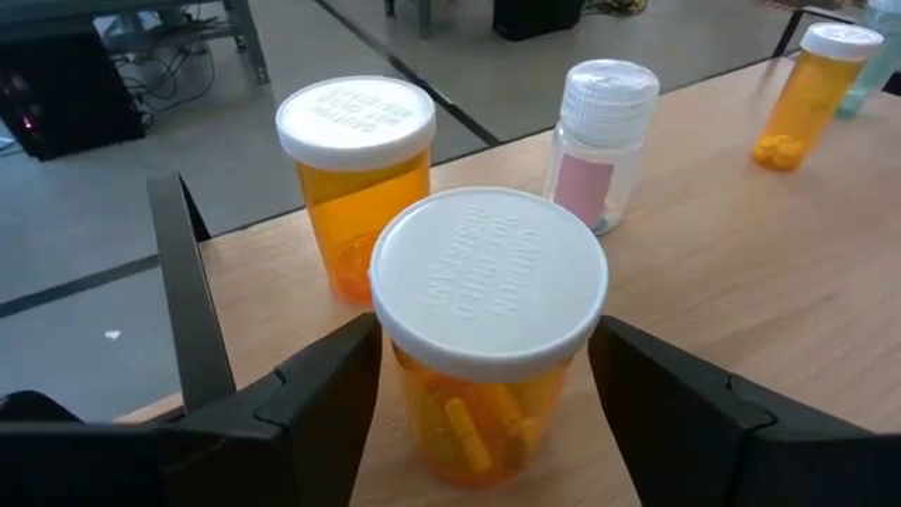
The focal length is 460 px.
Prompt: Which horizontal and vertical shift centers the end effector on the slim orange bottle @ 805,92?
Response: Right 14.7 centimeters, up 5.6 centimeters

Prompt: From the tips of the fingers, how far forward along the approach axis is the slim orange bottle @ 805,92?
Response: 11.9 centimeters

